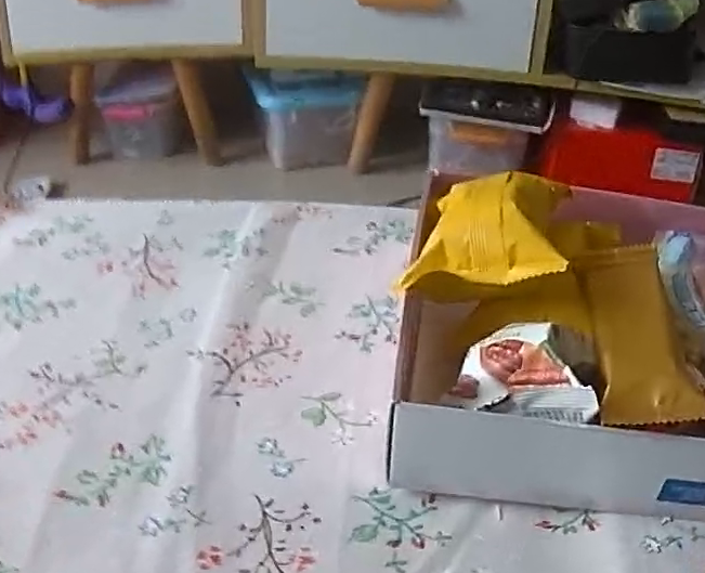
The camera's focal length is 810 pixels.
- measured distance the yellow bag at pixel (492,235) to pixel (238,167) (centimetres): 93.9
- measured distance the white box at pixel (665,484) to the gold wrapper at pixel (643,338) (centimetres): 5.8
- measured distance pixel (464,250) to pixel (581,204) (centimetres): 13.3
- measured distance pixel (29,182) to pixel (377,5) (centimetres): 58.2
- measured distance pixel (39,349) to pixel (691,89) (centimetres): 94.0
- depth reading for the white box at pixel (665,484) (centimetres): 28.6
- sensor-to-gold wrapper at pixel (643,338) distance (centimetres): 30.3
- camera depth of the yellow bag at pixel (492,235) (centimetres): 32.5
